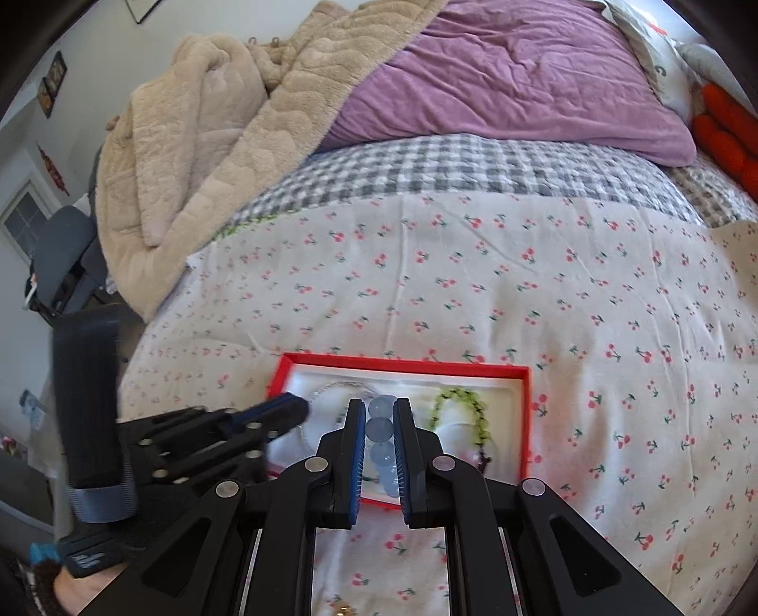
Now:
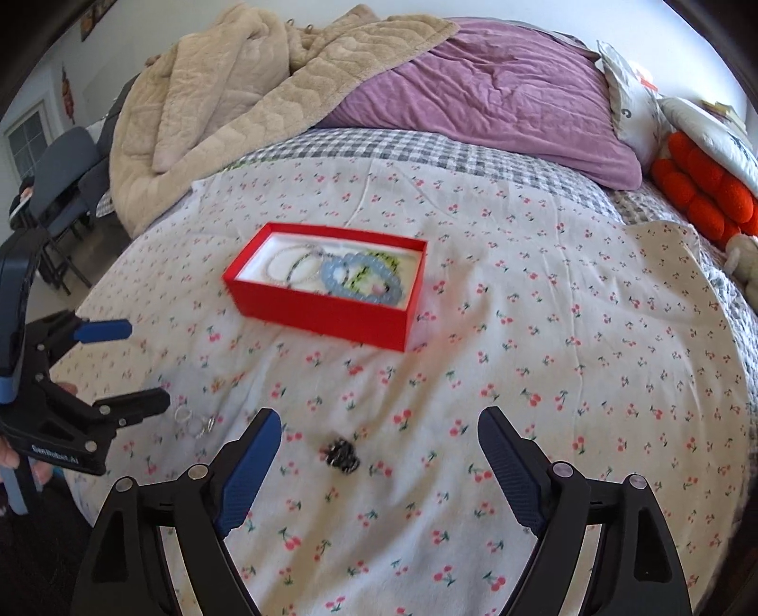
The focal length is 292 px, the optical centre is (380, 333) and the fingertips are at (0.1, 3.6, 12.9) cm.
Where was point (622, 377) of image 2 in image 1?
[728, 471]
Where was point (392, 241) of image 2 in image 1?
[480, 371]
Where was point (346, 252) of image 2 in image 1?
[412, 391]
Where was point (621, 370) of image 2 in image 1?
[729, 463]
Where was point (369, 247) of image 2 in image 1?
[445, 381]
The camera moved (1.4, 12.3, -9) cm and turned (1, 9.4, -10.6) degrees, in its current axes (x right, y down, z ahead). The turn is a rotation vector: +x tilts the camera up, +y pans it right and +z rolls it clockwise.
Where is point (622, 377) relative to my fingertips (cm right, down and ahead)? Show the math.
Match in image 1: (728, 471)
Lens distortion: too large to triangulate
Estimated depth ≈ 20.8 cm
Right of the camera ≈ 23.3 cm
Down from the camera ≈ 4.3 cm
From the fingertips = (right, down, depth) - fingertips = (23.3, 4.3, 20.8) - (0.1, 3.6, 12.9) = (23.2, 0.7, 7.9) cm
Between the fingers? no
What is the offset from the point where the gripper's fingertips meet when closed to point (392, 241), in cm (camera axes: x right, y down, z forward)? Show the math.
Match in image 1: (480, 371)
Lens distortion: small
Without the rotation = (480, 371) rotated by (-1, -9.4, 10.6) degrees = (421, 387)
Parallax in y = 387 - 241 = 146 px
Pixels from centre = 387 - 333 = 54 px
Depth = (focal length × move down - pixels from centre × move ahead) / parallax = (292 × 12.3 - 54 × (-9)) / 146 = (3591.6 - (-486)) / 146 = 4077.6 / 146 = 27.9 cm
Right of the camera ≈ 1.2 cm
Down from the camera ≈ -9.1 cm
From the fingertips = (right, down, depth) - fingertips = (1.2, -9.1, 27.9) - (0.1, 3.6, 12.9) = (1.1, -12.7, 15.0) cm
Between the fingers? no
